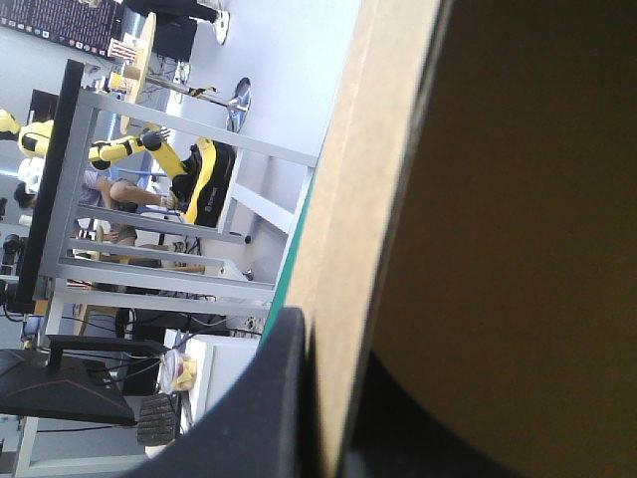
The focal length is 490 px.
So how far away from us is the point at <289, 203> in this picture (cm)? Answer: 185.7 cm
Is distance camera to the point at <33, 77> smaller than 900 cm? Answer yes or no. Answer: Yes
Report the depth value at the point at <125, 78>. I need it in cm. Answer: 261.1 cm
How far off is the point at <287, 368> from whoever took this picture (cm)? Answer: 8.7 cm
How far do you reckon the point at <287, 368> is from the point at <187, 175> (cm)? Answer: 268.8 cm
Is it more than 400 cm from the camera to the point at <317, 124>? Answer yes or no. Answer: No
